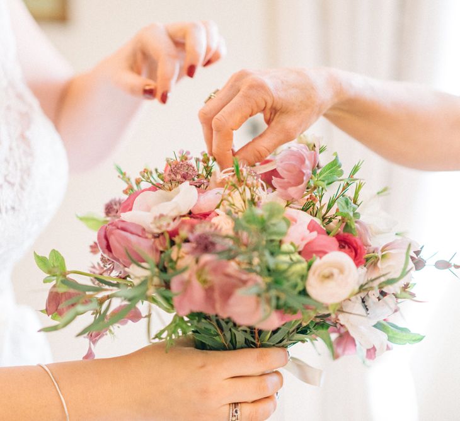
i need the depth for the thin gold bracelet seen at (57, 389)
approximately 69.6 centimetres
